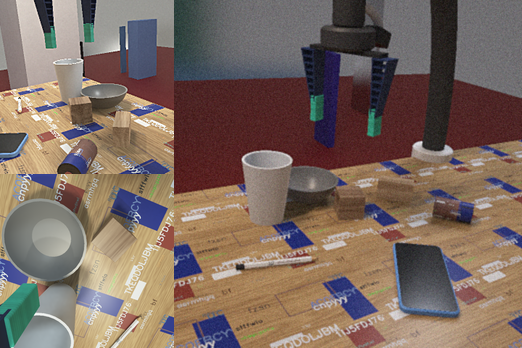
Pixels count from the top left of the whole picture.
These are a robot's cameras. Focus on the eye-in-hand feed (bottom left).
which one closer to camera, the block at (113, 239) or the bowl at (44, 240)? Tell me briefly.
the block
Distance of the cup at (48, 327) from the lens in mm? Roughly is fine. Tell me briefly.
It's 261 millimeters away.
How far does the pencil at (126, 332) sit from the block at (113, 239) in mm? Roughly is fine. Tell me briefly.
Somewhere around 170 millimeters.
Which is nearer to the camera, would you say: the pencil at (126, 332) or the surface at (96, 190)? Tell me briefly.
the surface at (96, 190)
